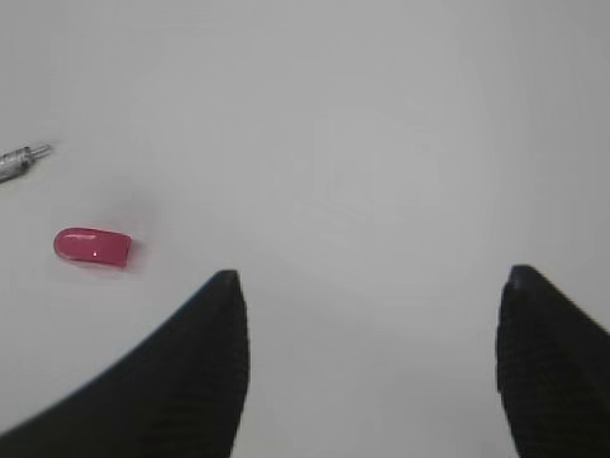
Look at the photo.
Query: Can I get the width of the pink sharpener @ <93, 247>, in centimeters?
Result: 1.9 centimeters.
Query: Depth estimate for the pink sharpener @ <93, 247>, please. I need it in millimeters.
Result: 353 millimeters.
